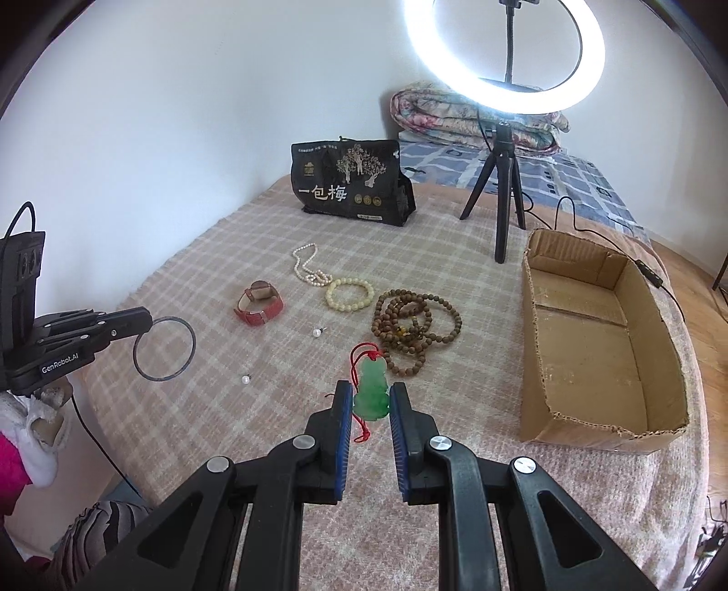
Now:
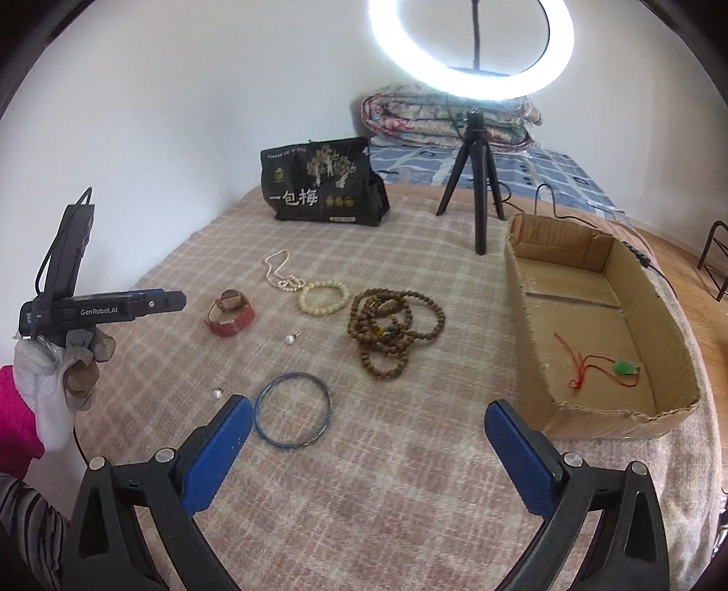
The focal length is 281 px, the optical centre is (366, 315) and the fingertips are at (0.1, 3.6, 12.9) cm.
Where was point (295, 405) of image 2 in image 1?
[319, 394]
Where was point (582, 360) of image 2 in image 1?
[583, 374]
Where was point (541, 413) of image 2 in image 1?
[538, 421]
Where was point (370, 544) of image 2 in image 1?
[377, 524]
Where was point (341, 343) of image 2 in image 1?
[365, 340]
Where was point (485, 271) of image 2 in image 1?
[502, 279]
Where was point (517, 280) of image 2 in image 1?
[529, 293]
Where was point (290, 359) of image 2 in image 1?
[316, 351]
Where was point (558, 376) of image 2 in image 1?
[559, 387]
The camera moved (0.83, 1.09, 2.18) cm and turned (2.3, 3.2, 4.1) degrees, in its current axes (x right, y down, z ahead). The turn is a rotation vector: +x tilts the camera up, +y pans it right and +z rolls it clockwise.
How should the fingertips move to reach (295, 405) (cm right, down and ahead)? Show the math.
Same point in image 1: (319, 394)
Lens distortion: too large to triangulate
Estimated depth ≈ 22.1 cm
Right of the camera ≈ -5.9 cm
Down from the camera ≈ 7.5 cm
Offset = (right, down, depth) - fingertips = (-5.9, 7.5, 22.1) - (0.1, 3.6, 12.9) = (-6.0, 3.9, 9.2) cm
Would closing now pinch that exact spot? no
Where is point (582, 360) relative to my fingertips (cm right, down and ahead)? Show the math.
Same point in image 1: (583, 374)
Lens distortion: too large to triangulate
Estimated depth ≈ 20.0 cm
Right of the camera ≈ 20.0 cm
Down from the camera ≈ 4.1 cm
Offset = (right, down, depth) - fingertips = (20.0, 4.1, 20.0) - (0.1, 3.6, 12.9) = (19.9, 0.5, 7.1) cm
Would closing now pinch that exact spot? no
